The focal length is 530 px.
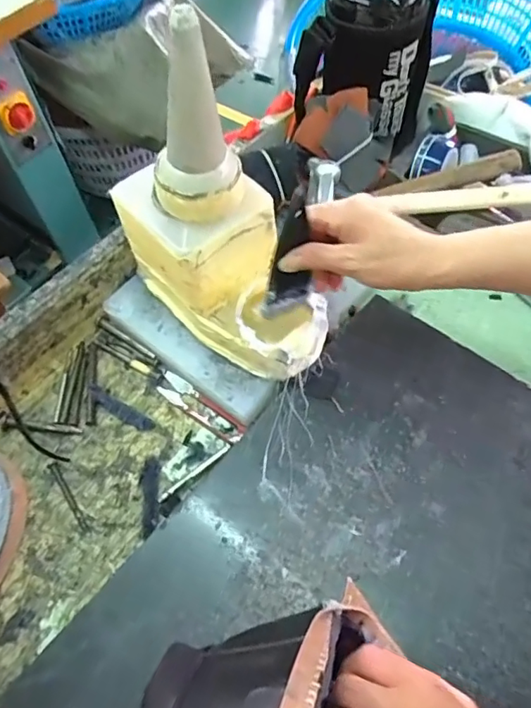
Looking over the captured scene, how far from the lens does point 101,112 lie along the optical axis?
1303mm

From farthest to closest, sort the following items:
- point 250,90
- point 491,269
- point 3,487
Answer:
point 250,90
point 3,487
point 491,269

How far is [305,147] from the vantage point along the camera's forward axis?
1.962ft

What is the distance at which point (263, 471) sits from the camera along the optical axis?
456mm

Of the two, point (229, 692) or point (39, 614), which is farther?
point (39, 614)

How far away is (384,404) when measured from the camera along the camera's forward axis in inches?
19.05

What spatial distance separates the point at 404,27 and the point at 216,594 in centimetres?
56.1

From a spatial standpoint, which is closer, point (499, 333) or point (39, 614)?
point (39, 614)

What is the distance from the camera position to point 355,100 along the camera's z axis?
1.946ft

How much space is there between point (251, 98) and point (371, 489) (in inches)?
75.36

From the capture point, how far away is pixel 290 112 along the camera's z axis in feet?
2.046

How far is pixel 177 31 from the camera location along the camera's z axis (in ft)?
1.077

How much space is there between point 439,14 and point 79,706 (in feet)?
4.204

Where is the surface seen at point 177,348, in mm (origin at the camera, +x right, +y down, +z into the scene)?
(-86, -6, 524)

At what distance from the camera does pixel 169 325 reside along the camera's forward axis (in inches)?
21.08

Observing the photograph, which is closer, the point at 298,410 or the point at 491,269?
the point at 491,269

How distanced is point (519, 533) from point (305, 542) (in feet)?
0.543

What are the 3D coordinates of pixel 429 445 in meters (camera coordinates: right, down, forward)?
(0.140, 0.078, 0.460)

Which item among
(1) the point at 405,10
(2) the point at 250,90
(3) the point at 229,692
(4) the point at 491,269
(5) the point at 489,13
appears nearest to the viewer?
(3) the point at 229,692

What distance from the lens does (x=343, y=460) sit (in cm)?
45.8

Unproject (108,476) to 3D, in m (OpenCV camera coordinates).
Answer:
(-0.144, 0.112, 0.495)

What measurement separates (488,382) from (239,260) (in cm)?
25.1

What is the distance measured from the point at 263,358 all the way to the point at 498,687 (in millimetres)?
293
